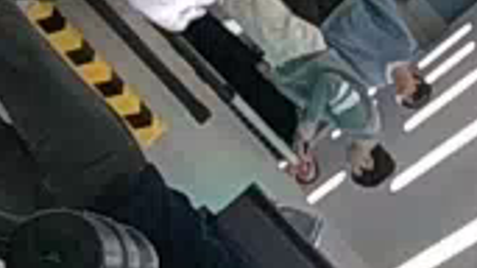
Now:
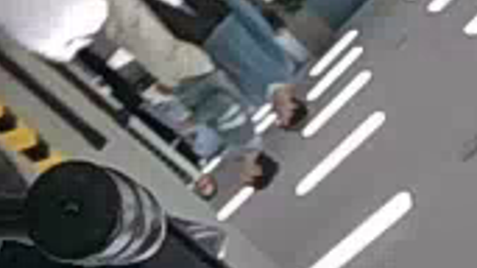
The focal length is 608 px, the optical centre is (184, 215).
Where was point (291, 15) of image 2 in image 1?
[403, 3]
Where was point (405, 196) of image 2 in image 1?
out of view
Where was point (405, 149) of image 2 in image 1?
out of view
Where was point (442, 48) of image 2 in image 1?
out of view
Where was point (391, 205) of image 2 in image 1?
out of view
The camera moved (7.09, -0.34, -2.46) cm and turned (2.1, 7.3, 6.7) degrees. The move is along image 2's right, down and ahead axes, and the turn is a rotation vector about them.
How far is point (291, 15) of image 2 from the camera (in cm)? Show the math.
Match in image 1: (403, 3)
Lens distortion: small
Without the rotation = (403, 3) rotated by (-2.1, -7.3, -6.7) degrees = (294, 16)
Parallax in x = 294 - 291 = 3 px, too small to triangulate
Depth ≈ 1079.8 cm
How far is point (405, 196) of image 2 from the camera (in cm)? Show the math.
Match in image 1: out of view, so can't triangulate
Depth ≈ 448.6 cm
